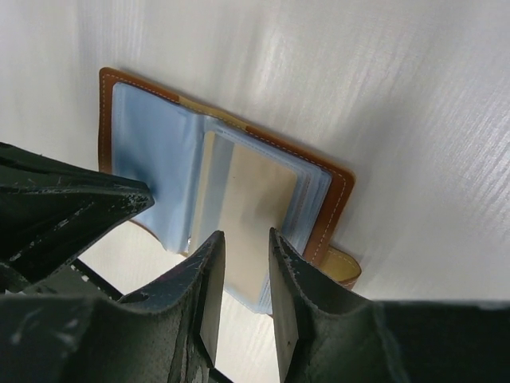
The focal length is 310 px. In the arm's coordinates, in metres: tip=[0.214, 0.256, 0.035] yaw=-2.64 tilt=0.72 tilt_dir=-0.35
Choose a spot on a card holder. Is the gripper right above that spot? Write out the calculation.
Card holder: pixel (217, 171)
Spot straight below the gripper: (262, 224)
Error right in the image ≈ -0.028 m
Error up in the image ≈ 0.024 m
Image right, in the arm's axes = (cos(yaw), sin(yaw)) = (cos(-2.64), sin(-2.64)) = (-0.877, -0.481)
Image up, in the arm's axes = (-sin(yaw), cos(yaw)) = (0.481, -0.877)
Move = error right × image right + error up × image up = -0.028 × (-0.877, -0.481) + 0.024 × (0.481, -0.877) = (0.036, -0.008) m
Target = tip + move = (0.214, 0.256) + (0.036, -0.008) = (0.250, 0.248) m
Length of the move = √(0.036² + (-0.008)²) = 0.037 m
Lined up (within 0.02 m)? 0.037 ≥ 0.02, so no
